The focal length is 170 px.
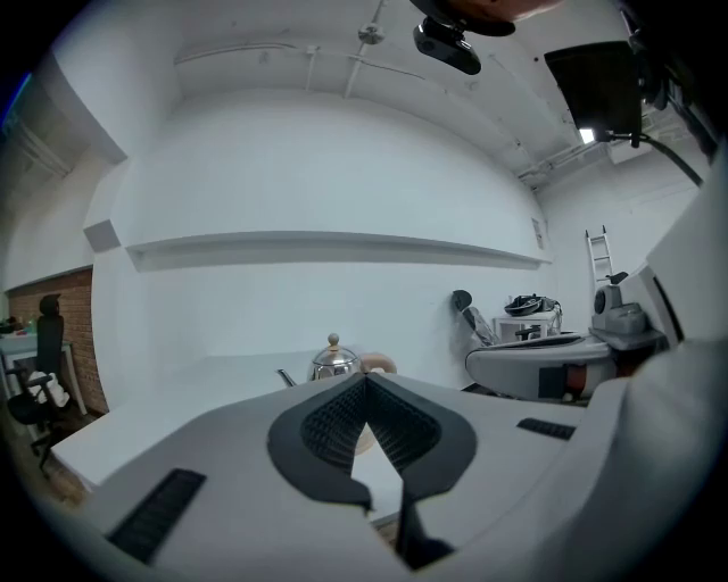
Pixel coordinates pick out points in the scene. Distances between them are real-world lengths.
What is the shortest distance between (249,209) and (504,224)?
250.5 cm

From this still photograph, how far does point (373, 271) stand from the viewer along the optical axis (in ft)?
3.953

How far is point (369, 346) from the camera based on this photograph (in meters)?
1.157

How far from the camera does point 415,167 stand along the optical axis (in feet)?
4.116

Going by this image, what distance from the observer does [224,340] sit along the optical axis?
2.835 feet

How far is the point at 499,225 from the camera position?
160.6 centimetres

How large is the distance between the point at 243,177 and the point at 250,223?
1.102 ft

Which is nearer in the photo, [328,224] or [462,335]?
[328,224]

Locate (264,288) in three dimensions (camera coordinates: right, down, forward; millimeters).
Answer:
(-611, -13, 968)

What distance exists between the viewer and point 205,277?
0.845 m

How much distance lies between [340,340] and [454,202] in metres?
1.518

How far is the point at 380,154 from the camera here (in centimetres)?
115.2

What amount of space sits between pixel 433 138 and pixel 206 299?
2.481 m

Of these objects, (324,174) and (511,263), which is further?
(511,263)

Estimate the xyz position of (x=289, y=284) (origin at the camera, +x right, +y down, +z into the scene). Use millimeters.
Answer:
(-464, -34, 1019)

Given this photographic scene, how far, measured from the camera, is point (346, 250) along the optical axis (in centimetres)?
115.1

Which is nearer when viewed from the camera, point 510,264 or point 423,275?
point 423,275

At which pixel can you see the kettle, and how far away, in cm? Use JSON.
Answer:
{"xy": [336, 362], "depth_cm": 32.2}
